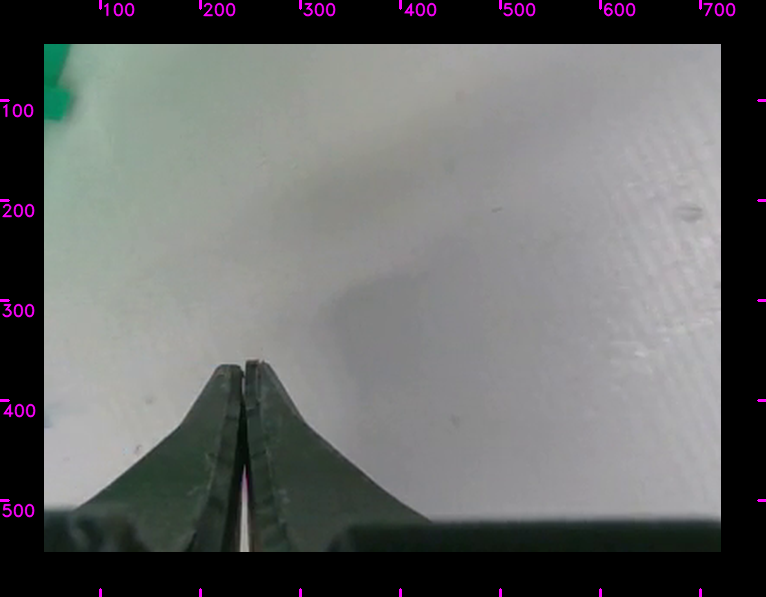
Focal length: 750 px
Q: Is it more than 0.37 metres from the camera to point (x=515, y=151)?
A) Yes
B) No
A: B
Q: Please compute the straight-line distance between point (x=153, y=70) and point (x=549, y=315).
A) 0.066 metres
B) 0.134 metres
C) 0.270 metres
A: B
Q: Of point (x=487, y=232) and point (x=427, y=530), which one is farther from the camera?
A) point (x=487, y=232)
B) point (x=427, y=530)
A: A
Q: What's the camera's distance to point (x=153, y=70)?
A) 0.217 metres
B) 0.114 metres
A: A
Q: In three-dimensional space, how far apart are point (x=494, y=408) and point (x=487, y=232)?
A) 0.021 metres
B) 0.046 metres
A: B
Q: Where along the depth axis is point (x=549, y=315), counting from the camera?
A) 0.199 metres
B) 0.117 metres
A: A
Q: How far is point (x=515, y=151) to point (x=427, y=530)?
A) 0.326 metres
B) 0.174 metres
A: B
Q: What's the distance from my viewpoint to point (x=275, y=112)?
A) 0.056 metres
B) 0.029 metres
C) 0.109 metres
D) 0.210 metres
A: D
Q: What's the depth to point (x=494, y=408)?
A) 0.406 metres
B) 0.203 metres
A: B
